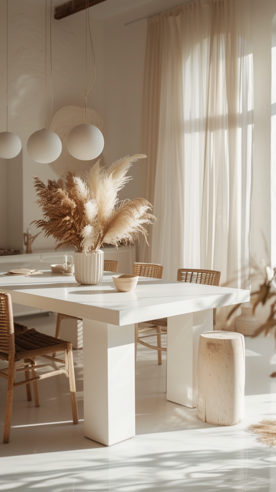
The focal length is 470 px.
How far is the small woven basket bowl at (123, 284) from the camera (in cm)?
279.7
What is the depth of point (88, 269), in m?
3.086
